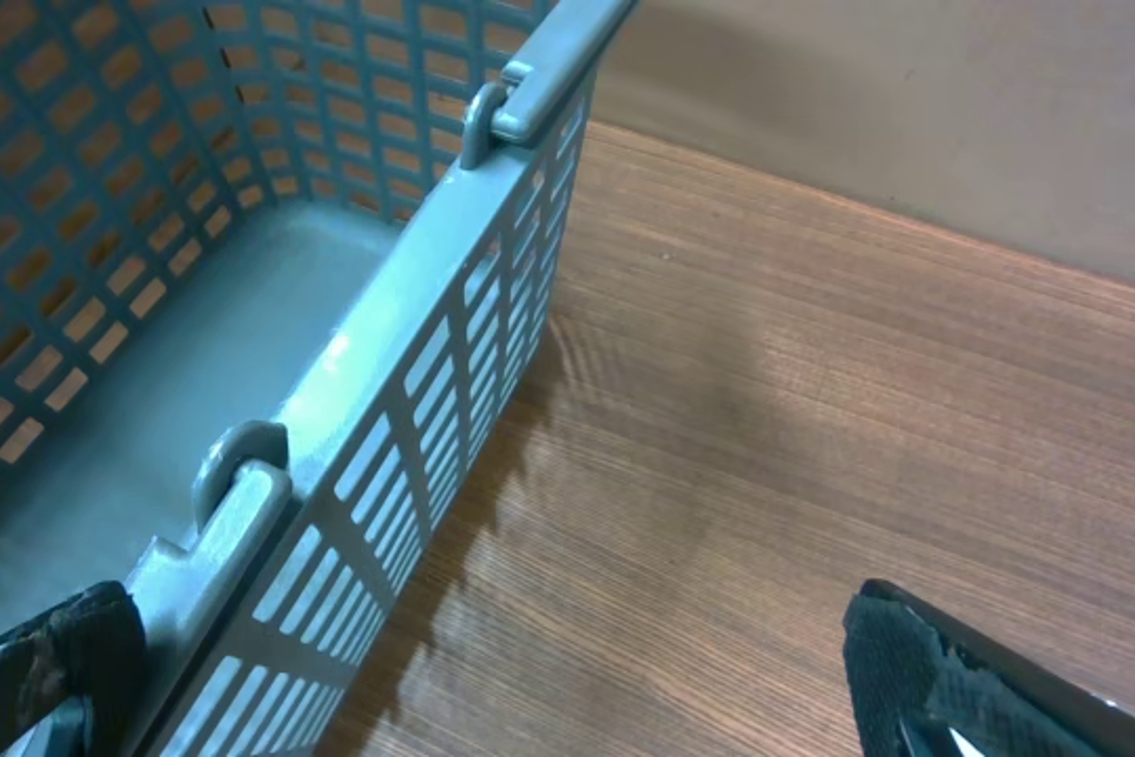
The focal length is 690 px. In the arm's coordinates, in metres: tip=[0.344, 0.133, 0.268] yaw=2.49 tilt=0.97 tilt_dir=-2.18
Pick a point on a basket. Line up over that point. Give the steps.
Basket: at (91, 150)
Going straight down, the gripper lands at: (526, 724)
Offset right in the picture ≈ -0.229 m
Offset up in the picture ≈ 0.267 m
Picture right, in the arm's axes = (cos(yaw), sin(yaw)) = (cos(2.49), sin(2.49)) = (-0.795, 0.606)
Picture up, in the arm's axes = (-sin(yaw), cos(yaw)) = (-0.606, -0.795)
Move = offset right × picture right + offset up × picture up = -0.229 × (-0.795, 0.606) + 0.267 × (-0.606, -0.795) = (0.020, -0.351) m
New position = tip + move = (0.344, 0.133) + (0.020, -0.351) = (0.364, -0.218) m
Length of the move = √(0.020² + (-0.351)²) = 0.352 m
Lined up before the move (within 0.02 m)? 0.352 ≥ 0.02, so no
